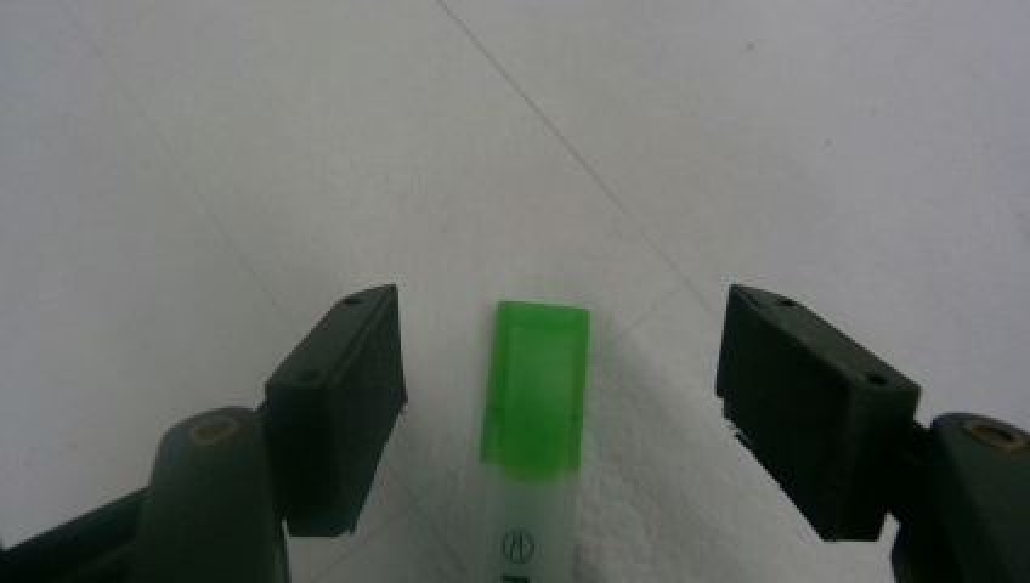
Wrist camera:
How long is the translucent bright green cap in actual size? 4.0 cm
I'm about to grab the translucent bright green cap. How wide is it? 2.2 cm
